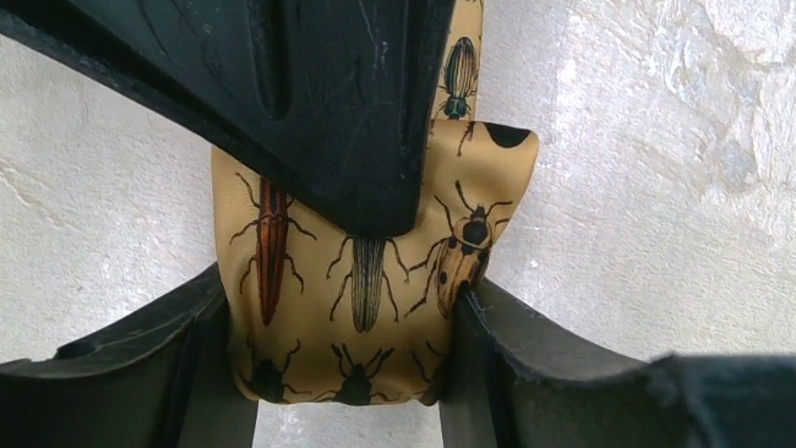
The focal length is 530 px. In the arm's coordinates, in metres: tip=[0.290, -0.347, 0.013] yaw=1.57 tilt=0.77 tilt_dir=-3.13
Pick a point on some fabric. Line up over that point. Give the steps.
Fabric: at (339, 298)
Going straight down, the gripper lands at: (352, 243)
Gap right in the picture ≈ 0.001 m
Gap up in the picture ≈ 0.002 m
Picture right, in the arm's axes = (cos(yaw), sin(yaw)) = (cos(1.57), sin(1.57)) = (0.001, 1.000)
Picture up, in the arm's axes = (-sin(yaw), cos(yaw)) = (-1.000, 0.001)
Move = gap right * picture right + gap up * picture up = 0.001 * (0.001, 1.000) + 0.002 * (-1.000, 0.001) = (-0.002, 0.001) m
Target = tip + move = (0.290, -0.347) + (-0.002, 0.001) = (0.288, -0.346) m
Distance to move = sqrt((-0.002)^2 + 0.001^2) = 0.002 m
Already lined up (within 0.02 m)? 0.002 < 0.02, so yes
